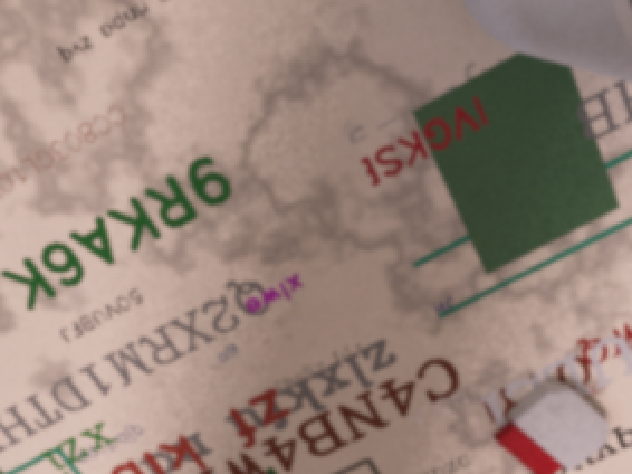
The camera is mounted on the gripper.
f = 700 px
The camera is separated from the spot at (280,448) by 286 mm.
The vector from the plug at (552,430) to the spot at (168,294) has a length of 165 mm.
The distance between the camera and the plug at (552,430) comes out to 290 mm.
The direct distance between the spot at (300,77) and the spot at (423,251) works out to 78 mm.
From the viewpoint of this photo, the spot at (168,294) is 256 mm away.
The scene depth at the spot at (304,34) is 231 mm.
